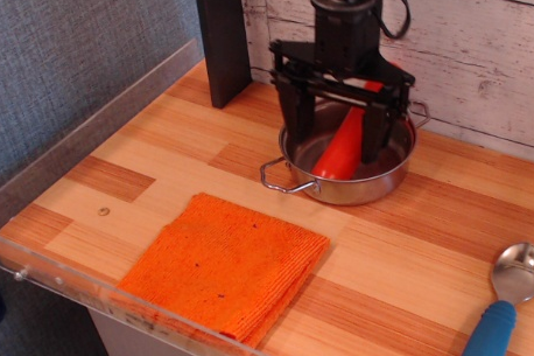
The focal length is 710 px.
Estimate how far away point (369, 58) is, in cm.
46.7
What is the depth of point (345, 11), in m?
0.42
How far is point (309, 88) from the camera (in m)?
0.48
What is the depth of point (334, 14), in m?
0.42
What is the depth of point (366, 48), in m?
0.46
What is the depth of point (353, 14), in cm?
42.2
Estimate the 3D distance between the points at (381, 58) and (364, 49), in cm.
1.6
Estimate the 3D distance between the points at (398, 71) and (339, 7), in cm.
6.0
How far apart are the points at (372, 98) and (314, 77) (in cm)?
4.6
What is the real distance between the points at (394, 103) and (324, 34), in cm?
6.3
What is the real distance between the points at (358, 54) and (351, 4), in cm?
3.5
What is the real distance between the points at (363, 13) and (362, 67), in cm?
4.1
